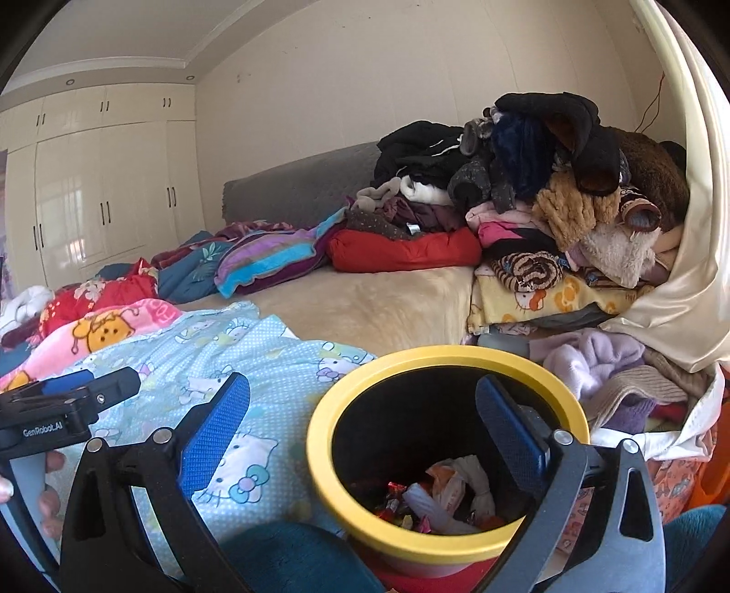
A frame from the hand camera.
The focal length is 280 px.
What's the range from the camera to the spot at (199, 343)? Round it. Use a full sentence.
Measured from the camera, the spot at (199, 343) is 0.48 m away.
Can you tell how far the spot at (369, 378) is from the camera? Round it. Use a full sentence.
The depth of the spot at (369, 378) is 0.32 m.
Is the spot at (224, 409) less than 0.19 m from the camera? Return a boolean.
True
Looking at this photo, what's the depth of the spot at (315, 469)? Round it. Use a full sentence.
The spot at (315, 469) lies at roughly 0.19 m from the camera.
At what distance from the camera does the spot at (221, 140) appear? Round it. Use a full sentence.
The spot at (221, 140) sits 2.26 m from the camera.
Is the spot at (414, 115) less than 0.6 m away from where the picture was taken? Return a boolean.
False
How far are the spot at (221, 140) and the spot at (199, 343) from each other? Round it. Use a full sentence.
The estimated distance from the spot at (199, 343) to the spot at (221, 140) is 2.72 m.
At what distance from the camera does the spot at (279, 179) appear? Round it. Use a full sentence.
In this image, the depth of the spot at (279, 179) is roughly 1.83 m.
